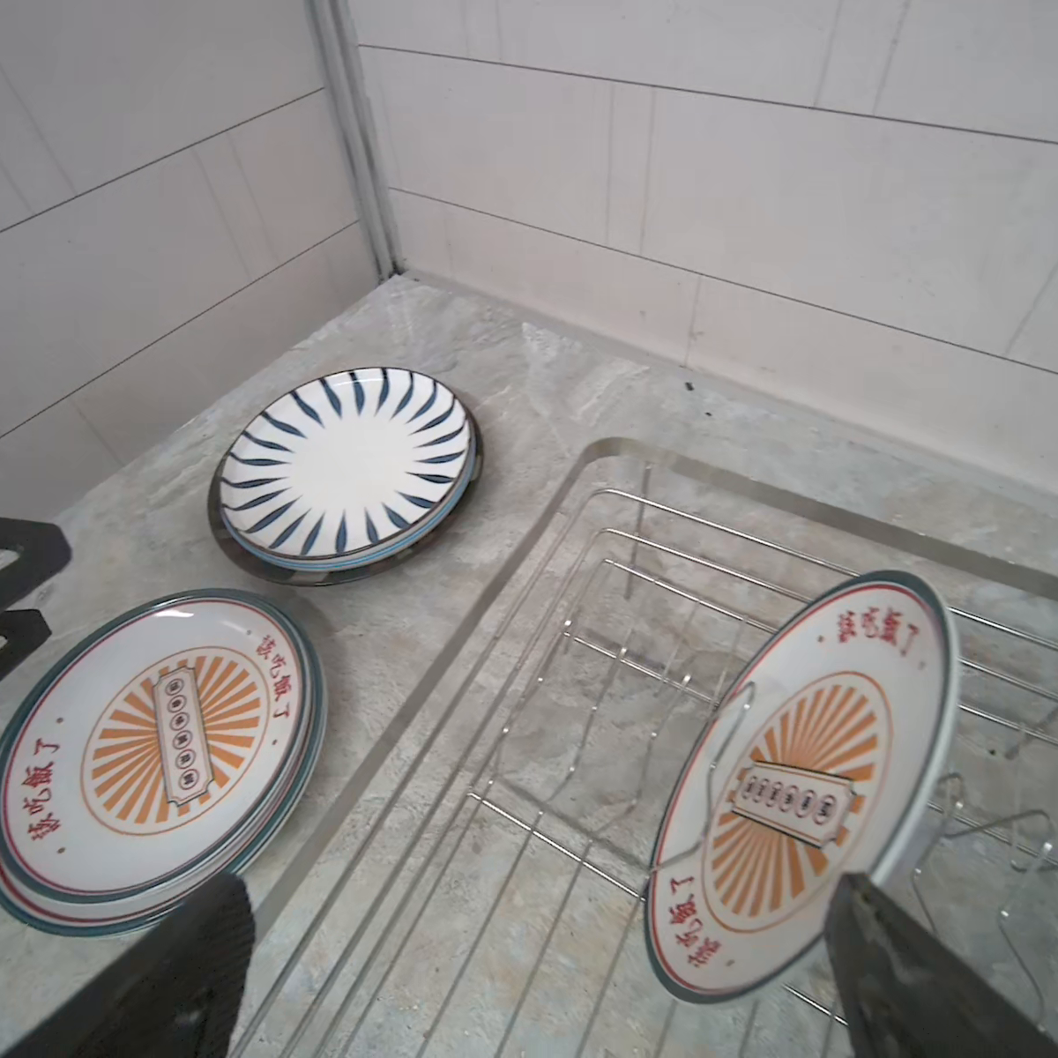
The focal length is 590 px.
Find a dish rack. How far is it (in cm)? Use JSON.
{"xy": [457, 923], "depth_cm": 31.4}
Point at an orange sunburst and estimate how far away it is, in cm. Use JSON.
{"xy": [127, 802], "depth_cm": 35.8}
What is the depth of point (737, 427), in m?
0.506
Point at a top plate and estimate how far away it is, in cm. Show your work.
Pixel: (345, 465)
Opposite edges: (220, 482), (468, 452)
Size in pixels = sqrt((468 - 220)**2 + (482 - 452)**2) = 250 px
True size ~ 20.2 cm
Distance = focal length * true size / size in pixels = 590 * 20.2 / 250 = 47.7 cm
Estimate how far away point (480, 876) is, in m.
0.326
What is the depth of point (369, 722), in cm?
38.7
